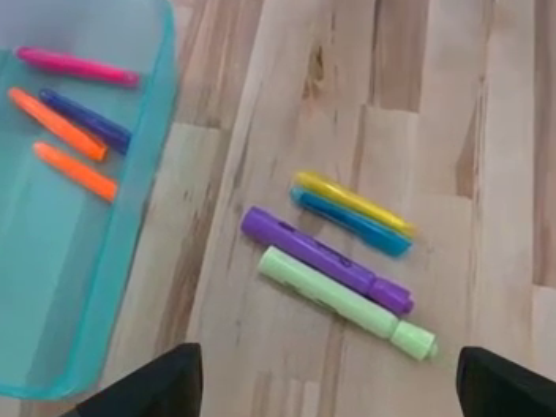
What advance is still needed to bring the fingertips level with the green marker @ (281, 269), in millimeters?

Approx. 210 millimeters.

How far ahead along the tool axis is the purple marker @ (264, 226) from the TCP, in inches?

About 8.9 inches along the axis.

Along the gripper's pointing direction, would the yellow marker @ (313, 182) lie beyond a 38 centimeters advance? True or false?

false

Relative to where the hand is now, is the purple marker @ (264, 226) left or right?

Left!

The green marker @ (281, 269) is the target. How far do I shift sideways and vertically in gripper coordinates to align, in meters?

The in-plane displacement from the gripper axis to the green marker @ (281, 269) amounts to 0.019 meters left and 0.046 meters down.

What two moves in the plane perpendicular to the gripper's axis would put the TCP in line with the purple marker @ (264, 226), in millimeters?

The alignment correction needed for the purple marker @ (264, 226) in gripper coordinates is 30 millimeters left and 23 millimeters down.

